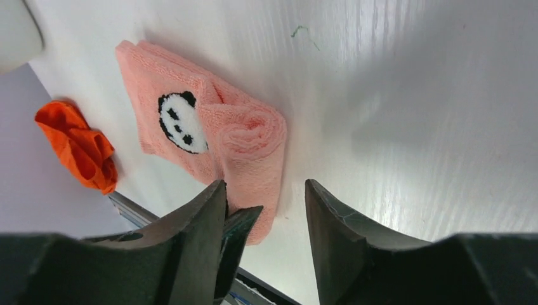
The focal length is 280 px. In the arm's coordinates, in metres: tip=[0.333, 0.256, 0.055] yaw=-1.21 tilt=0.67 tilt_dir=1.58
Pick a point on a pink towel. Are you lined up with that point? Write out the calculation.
Pink towel: pixel (210, 128)
Spot straight below the gripper: (309, 142)
Offset right in the image ≈ -0.061 m
Offset up in the image ≈ 0.002 m
Image right, in the arm's axes = (cos(yaw), sin(yaw)) = (cos(-1.21), sin(-1.21)) = (0.353, -0.936)
Image up, in the arm's axes = (-sin(yaw), cos(yaw)) = (0.936, 0.353)
Move = offset right · image right + offset up · image up = -0.061 · (0.353, -0.936) + 0.002 · (0.936, 0.353) = (-0.020, 0.058) m
Target = tip + move = (0.333, 0.256) + (-0.020, 0.058) = (0.313, 0.314) m
Length of the move = √((-0.020)² + 0.058²) = 0.061 m
Lined up (within 0.02 m)? 0.061 ≥ 0.02, so no
